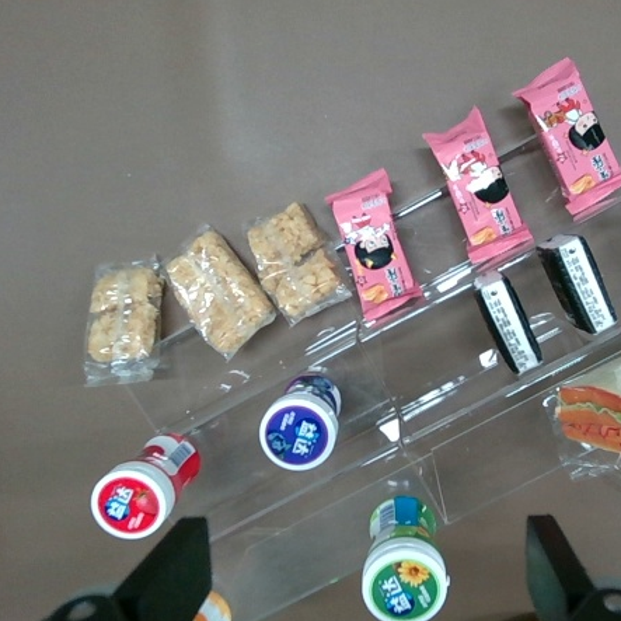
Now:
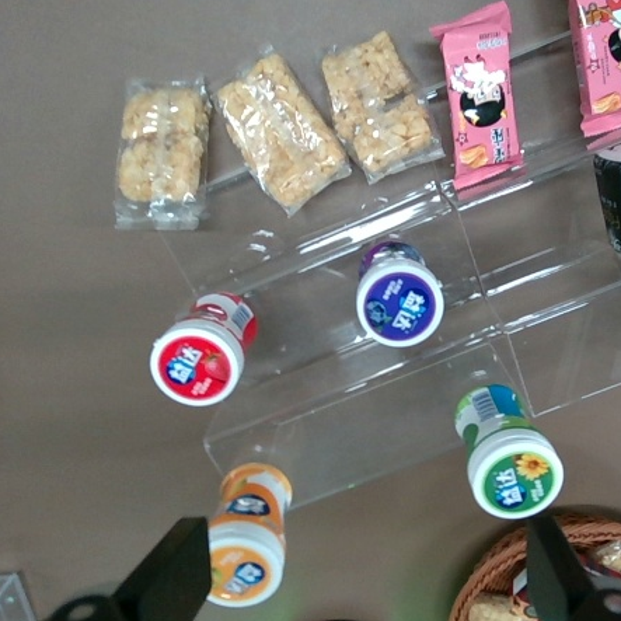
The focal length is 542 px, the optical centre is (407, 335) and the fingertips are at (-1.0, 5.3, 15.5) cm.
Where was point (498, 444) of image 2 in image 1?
[381, 553]
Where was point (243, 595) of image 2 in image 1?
out of view
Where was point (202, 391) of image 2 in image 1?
[136, 525]
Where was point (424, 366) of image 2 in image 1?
[344, 484]
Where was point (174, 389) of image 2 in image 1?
[112, 525]
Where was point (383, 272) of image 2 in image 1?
[277, 407]
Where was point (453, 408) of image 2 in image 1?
[370, 521]
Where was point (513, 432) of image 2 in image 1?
[396, 541]
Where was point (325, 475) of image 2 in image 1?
[262, 596]
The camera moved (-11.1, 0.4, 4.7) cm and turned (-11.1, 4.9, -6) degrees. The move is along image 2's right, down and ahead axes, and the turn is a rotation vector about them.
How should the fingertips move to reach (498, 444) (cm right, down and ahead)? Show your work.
Match in image 1: (381, 553)
Lens distortion: small
Without the rotation = (381, 553) rotated by (11.1, -4.9, 6) degrees = (321, 434)
Parallax in x = 321 − 498 = -177 px
Pixels from centre = 321 − 407 = -86 px
Depth = (focal length × move right − pixels from centre × move ahead) ÷ parallax = (542 × (-11.1) − (-86) × 4.7) ÷ (-177) = (-6016.2 − (-404.2)) ÷ (-177) = -5612 ÷ (-177) = 31.7 cm
Right of the camera = (x − centre x) × depth ÷ focal length = (498 − 407) × 31.7 ÷ 542 = 5.3 cm
Down from the camera = (y − centre y) × depth ÷ focal length = (444 − 335) × 31.7 ÷ 542 = 6.4 cm
From the fingertips = (right, down, depth) − fingertips = (5.3, 6.4, 31.7) − (-1.0, 5.3, 15.5) = (6.3, 1.1, 16.2) cm
If I closed now, would that point be between the fingertips? no
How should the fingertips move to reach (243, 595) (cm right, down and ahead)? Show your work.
Match in image 1: out of view, so can't triangulate
Depth ≈ 33.2 cm
Right of the camera ≈ -10.1 cm
Down from the camera ≈ 16.1 cm
From the fingertips = (right, down, depth) − fingertips = (-10.1, 16.1, 33.2) − (-1.0, 5.3, 15.5) = (-9.1, 10.8, 17.7) cm
If I closed now, would that point be between the fingertips? no
